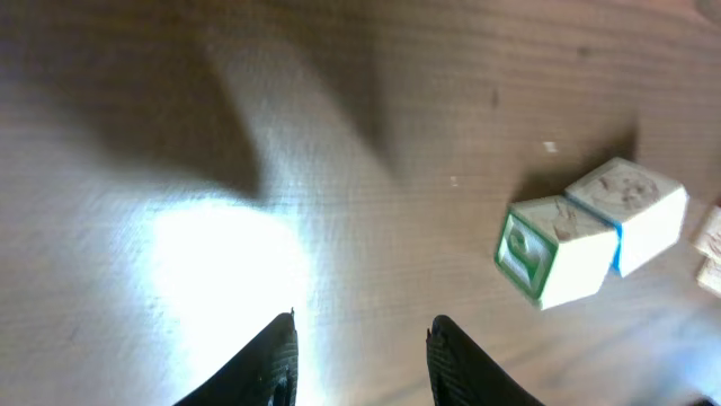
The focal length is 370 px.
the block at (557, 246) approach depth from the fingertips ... 1.6 in.
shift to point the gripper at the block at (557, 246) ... Right by 2.8 in; up by 0.0 in.
